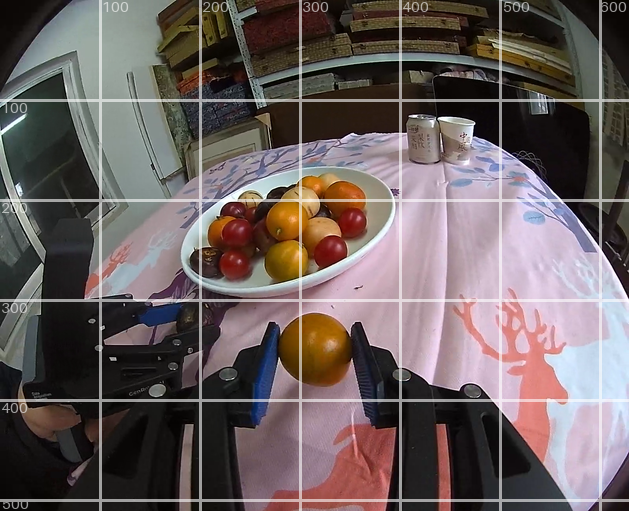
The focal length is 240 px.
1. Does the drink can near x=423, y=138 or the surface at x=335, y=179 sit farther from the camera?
drink can near x=423, y=138
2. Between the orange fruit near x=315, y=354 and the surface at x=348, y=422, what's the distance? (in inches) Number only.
2.3
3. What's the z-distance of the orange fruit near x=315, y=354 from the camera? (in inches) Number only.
4.2
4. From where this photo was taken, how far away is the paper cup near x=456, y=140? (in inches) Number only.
13.1
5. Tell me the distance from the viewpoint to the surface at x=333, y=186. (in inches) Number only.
10.3
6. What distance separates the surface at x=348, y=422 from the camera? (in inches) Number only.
4.8
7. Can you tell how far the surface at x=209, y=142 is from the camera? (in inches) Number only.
49.4
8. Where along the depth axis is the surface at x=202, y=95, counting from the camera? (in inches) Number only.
45.8
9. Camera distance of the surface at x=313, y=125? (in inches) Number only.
43.6
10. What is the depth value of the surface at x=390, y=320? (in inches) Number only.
6.8
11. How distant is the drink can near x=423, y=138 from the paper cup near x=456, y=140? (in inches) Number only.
2.5
